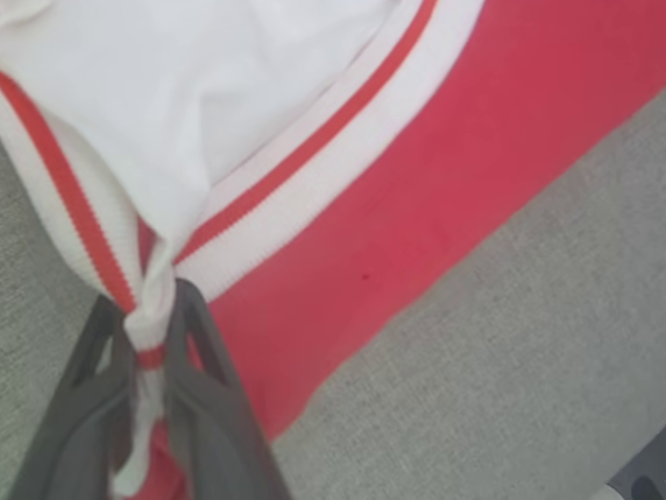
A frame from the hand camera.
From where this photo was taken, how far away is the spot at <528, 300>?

I'd say 8.0 inches.

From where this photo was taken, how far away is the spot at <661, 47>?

I'd say 8.5 inches.

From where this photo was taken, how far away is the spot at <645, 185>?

I'd say 9.0 inches.

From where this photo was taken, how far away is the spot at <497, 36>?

I'd say 7.3 inches.

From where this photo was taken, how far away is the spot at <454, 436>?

I'd say 7.6 inches.

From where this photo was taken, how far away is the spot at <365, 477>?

I'd say 7.0 inches.

